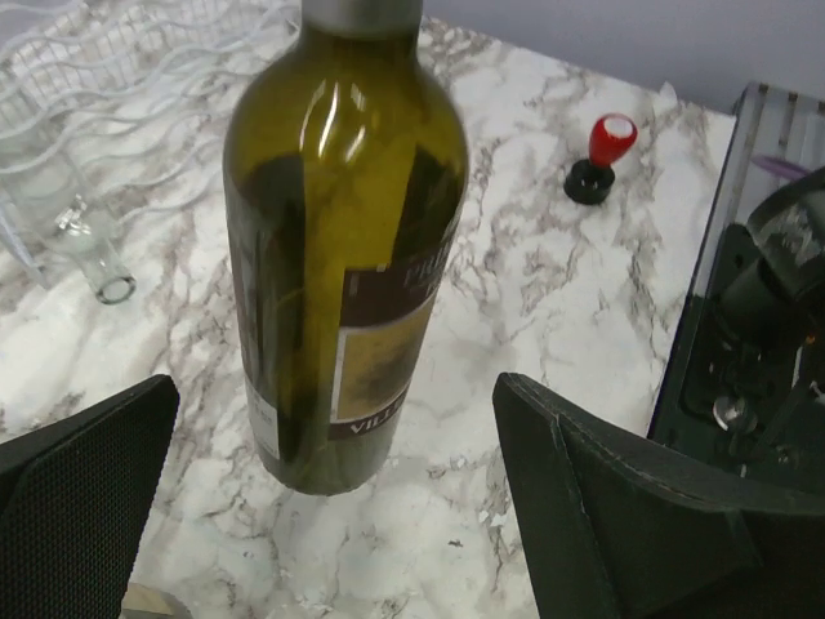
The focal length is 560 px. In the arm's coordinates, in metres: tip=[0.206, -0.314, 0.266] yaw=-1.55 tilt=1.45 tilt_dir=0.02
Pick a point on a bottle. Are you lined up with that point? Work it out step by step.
Bottle: pixel (346, 136)
Going straight down, the gripper lands at: (342, 557)
Error right in the picture ≈ 0.003 m
Error up in the picture ≈ 0.049 m
Picture right, in the arm's axes = (cos(yaw), sin(yaw)) = (cos(-1.55), sin(-1.55)) = (0.021, -1.000)
Picture up, in the arm's axes = (-sin(yaw), cos(yaw)) = (1.000, 0.021)
Move = error right × picture right + error up × picture up = 0.003 × (0.021, -1.000) + 0.049 × (1.000, 0.021) = (0.049, -0.002) m
Goal = tip + move = (0.206, -0.314) + (0.049, -0.002) = (0.255, -0.316) m
Length of the move = √(0.049² + (-0.002)²) = 0.049 m
Lined up (within 0.02 m)? 0.049 ≥ 0.02, so no
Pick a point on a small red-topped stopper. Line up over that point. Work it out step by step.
Small red-topped stopper: pixel (615, 129)
Going straight down, the gripper lands at: (342, 557)
Error right in the picture ≈ 0.220 m
Error up in the picture ≈ 0.307 m
Picture right, in the arm's axes = (cos(yaw), sin(yaw)) = (cos(-1.55), sin(-1.55)) = (0.021, -1.000)
Picture up, in the arm's axes = (-sin(yaw), cos(yaw)) = (1.000, 0.021)
Move = error right × picture right + error up × picture up = 0.220 × (0.021, -1.000) + 0.307 × (1.000, 0.021) = (0.312, -0.214) m
Goal = tip + move = (0.206, -0.314) + (0.312, -0.214) = (0.518, -0.528) m
Length of the move = √(0.312² + (-0.214)²) = 0.378 m
Lined up before moving (within 0.02 m)? 0.378 ≥ 0.02, so no
